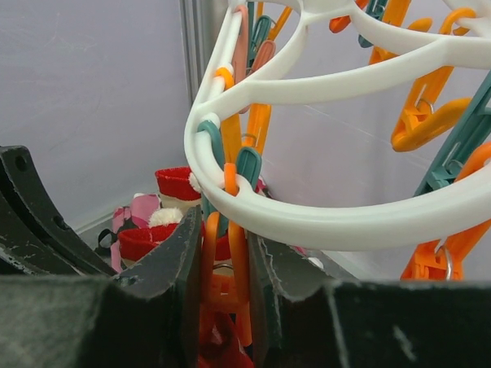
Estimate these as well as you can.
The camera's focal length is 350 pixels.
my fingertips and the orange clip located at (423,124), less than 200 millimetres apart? yes
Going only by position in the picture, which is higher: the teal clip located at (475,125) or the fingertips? the teal clip located at (475,125)
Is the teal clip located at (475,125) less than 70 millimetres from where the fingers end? no
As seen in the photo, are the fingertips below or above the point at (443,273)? above
